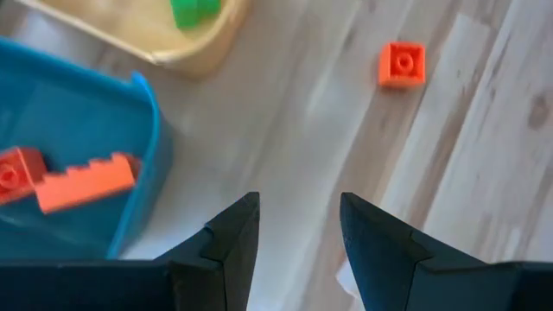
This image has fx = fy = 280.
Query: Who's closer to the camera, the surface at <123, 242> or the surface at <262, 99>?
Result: The surface at <123, 242>
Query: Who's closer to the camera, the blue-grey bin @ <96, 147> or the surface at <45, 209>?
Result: The surface at <45, 209>
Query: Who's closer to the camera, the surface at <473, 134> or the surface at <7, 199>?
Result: The surface at <7, 199>
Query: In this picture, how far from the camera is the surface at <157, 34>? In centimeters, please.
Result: 23.8 centimeters
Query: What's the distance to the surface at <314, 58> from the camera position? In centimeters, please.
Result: 25.0 centimeters
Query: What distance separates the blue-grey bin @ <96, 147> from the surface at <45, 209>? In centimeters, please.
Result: 5.8 centimeters
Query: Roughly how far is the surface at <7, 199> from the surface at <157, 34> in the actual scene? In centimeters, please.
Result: 16.9 centimeters
